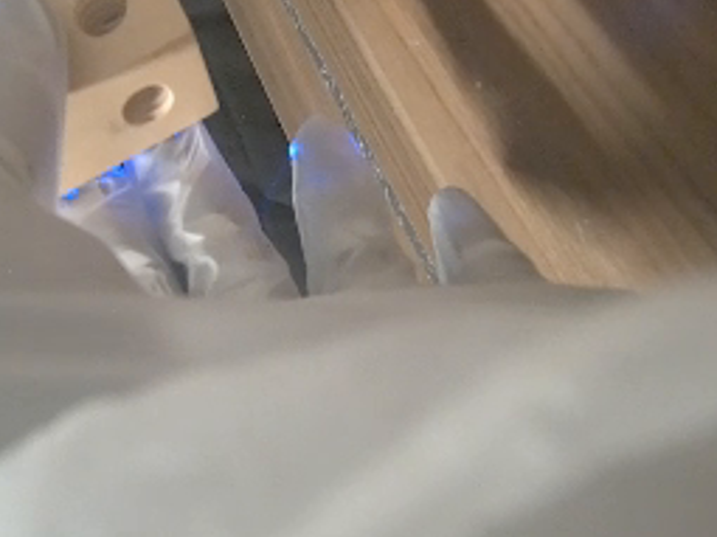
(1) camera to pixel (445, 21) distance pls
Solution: Maybe 0.216 metres.
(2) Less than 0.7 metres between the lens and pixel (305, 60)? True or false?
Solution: True.
